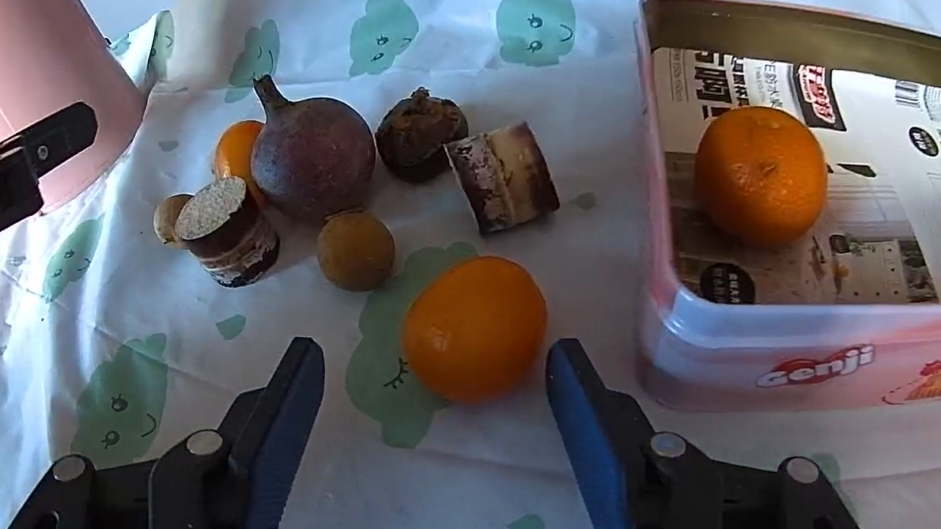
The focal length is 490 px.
**For this image, determine the depth of the small brown-yellow round fruit at pixel [353, 243]. (Unit: cm)**
15.5

**How much jaw opening does the dark brown fruit at pixel [314, 154] require? (Unit: cm)**
4.6

**Find the true width of the orange at pixel [472, 336]. (Unit: cm)**
3.9

**What does the small brown-yellow round fruit at pixel [353, 243] measure across? (Unit: cm)**
2.6

